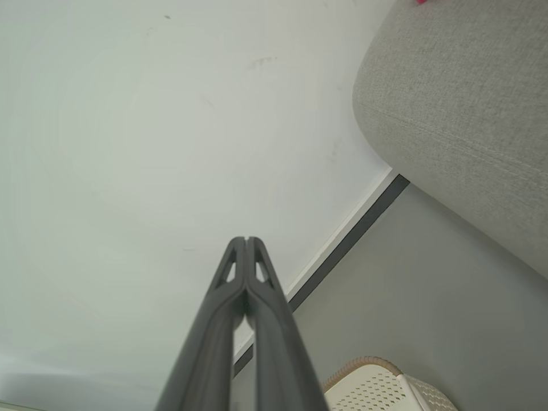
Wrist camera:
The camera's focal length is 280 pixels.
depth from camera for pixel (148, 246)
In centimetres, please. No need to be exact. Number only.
63
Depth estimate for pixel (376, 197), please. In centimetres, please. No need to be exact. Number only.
68
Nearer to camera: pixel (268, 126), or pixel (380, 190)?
pixel (268, 126)
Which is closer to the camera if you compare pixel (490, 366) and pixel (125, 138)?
pixel (490, 366)
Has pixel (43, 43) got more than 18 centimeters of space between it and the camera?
yes
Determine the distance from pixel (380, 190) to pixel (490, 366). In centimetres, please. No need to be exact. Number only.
39
